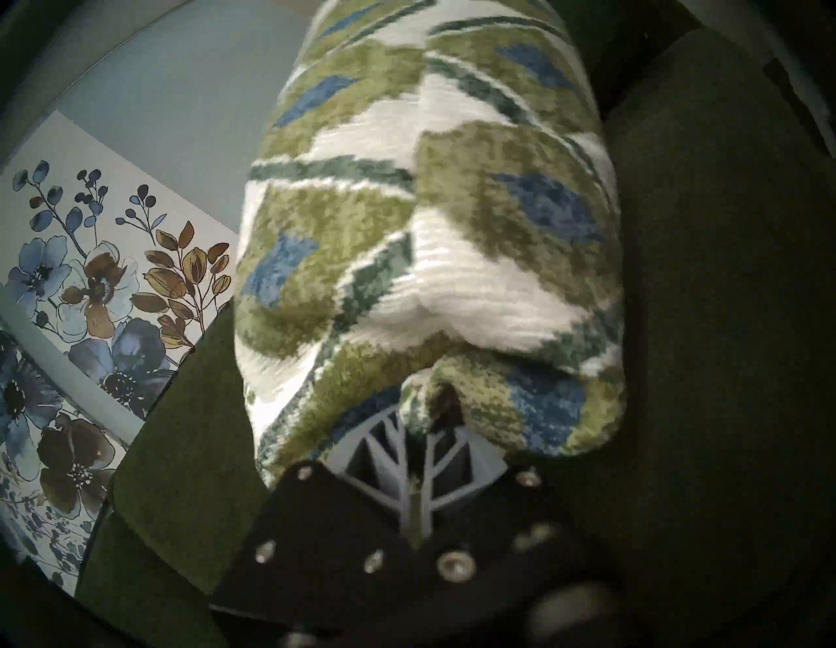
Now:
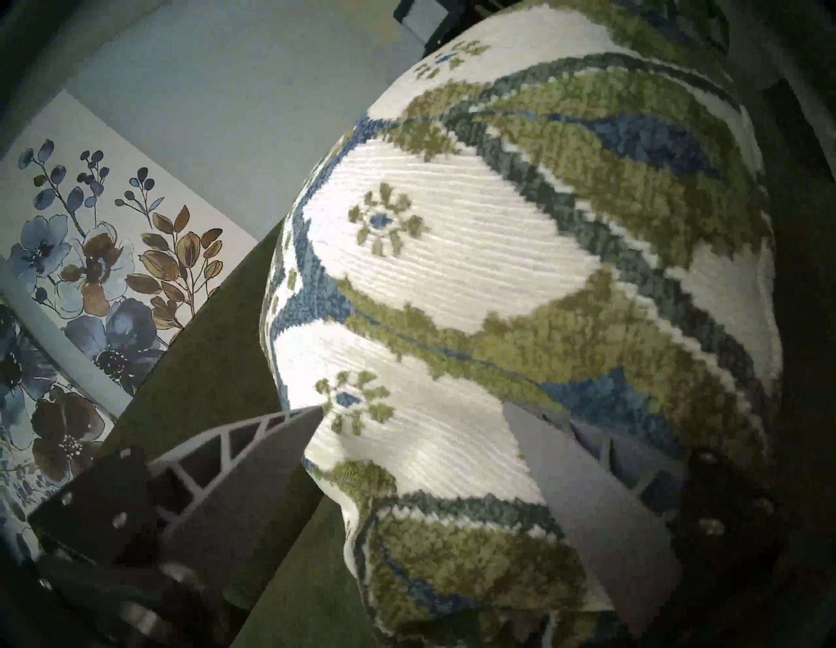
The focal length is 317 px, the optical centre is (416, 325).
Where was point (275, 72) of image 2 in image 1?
[271, 86]
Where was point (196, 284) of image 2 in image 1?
[204, 300]
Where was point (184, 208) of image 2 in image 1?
[188, 224]
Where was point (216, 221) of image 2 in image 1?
[221, 235]
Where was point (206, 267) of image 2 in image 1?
[213, 282]
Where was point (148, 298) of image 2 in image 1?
[155, 317]
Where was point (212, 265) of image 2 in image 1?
[220, 280]
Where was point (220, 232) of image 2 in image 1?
[226, 246]
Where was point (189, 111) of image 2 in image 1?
[187, 127]
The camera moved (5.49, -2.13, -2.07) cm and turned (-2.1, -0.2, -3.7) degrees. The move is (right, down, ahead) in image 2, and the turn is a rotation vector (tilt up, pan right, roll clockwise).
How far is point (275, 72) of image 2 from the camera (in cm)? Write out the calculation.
Same point in image 1: (271, 86)
Lens distortion: too large to triangulate
Depth by eye ~ 115.7 cm
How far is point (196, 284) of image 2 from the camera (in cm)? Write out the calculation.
Same point in image 1: (204, 300)
Lens distortion: too large to triangulate
Depth by eye ~ 91.3 cm
